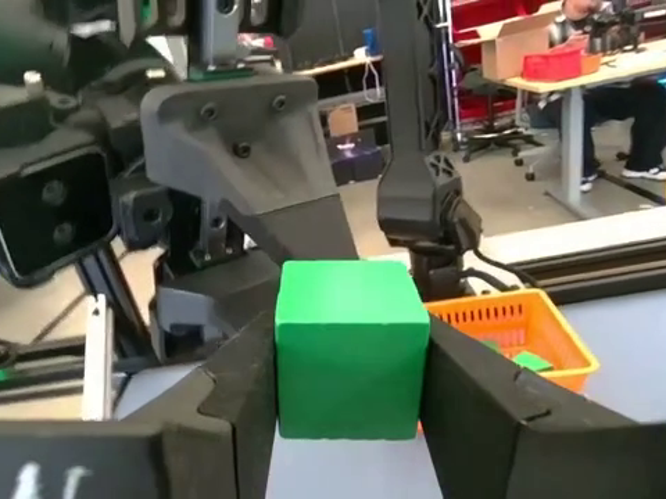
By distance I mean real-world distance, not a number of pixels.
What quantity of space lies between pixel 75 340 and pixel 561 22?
2559mm

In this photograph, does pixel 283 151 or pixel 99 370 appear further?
pixel 99 370

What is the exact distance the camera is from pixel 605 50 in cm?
237.9

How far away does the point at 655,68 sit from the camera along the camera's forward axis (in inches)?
76.73

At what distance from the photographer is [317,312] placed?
0.287 feet

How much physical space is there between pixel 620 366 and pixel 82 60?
43.4cm

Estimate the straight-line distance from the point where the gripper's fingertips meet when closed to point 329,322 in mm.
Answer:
26

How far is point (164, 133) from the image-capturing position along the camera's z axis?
125 millimetres

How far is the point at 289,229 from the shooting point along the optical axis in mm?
123

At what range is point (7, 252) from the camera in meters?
0.13

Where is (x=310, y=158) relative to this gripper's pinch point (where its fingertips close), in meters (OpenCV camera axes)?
(-0.009, -0.047, 0.027)

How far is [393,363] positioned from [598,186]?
314.5cm

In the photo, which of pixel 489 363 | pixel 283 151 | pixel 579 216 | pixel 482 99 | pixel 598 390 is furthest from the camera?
pixel 482 99

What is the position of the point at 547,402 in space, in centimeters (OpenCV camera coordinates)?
(3.0, 2.1, 6.5)

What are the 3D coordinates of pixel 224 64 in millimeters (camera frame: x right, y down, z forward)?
(-34, -57, 135)

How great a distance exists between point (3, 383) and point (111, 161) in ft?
1.74

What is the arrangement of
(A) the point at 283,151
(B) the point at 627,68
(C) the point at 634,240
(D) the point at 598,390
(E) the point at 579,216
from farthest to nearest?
(E) the point at 579,216 > (B) the point at 627,68 > (C) the point at 634,240 > (D) the point at 598,390 > (A) the point at 283,151

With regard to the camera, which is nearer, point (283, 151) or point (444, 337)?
point (444, 337)

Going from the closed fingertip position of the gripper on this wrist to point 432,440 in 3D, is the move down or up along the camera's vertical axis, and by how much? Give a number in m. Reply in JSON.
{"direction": "down", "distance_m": 0.018}

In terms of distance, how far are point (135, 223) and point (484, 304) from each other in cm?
33.6

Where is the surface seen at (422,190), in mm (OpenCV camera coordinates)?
(81, -54, 420)

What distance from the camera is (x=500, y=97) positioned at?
3.93 metres

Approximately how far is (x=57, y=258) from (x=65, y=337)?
1.722 feet

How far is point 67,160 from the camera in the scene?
0.14 meters

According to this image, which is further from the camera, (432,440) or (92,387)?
(92,387)

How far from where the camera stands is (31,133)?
0.13 metres

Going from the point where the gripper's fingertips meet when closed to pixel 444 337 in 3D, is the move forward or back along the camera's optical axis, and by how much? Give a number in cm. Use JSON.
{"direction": "back", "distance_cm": 2.0}
